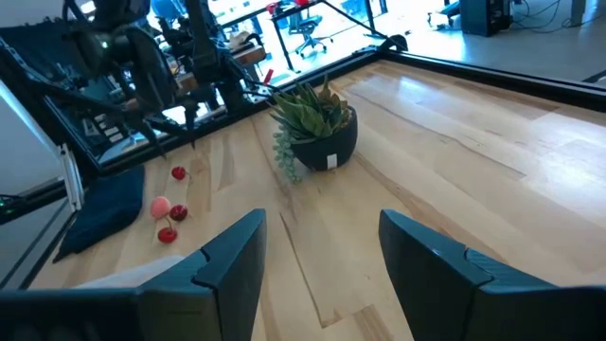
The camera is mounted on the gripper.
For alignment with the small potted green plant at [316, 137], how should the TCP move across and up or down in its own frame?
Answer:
right 0.6 cm and down 3.6 cm
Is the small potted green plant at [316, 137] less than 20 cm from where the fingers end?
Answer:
no
